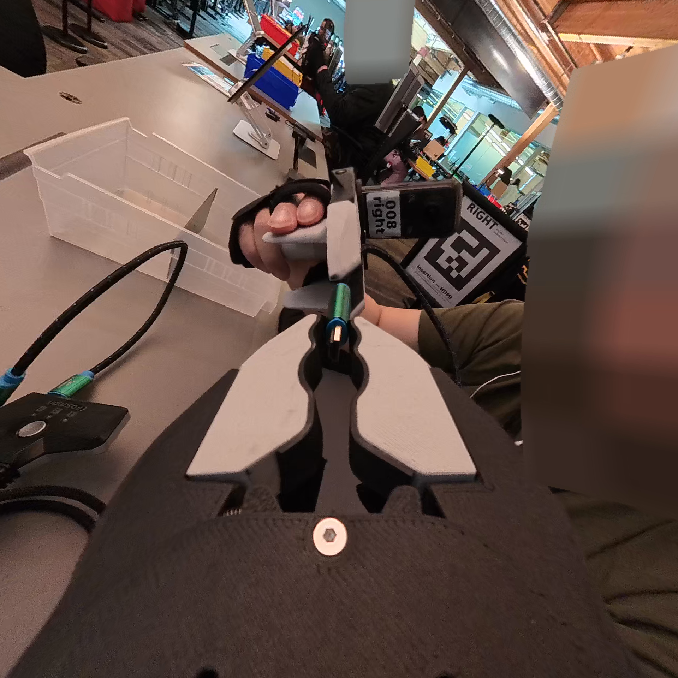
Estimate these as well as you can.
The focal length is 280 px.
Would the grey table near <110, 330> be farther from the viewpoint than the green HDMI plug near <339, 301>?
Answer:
Yes.
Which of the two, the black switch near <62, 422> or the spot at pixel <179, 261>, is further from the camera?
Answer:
The spot at pixel <179, 261>.
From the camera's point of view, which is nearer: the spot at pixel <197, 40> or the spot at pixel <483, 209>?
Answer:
The spot at pixel <483, 209>.
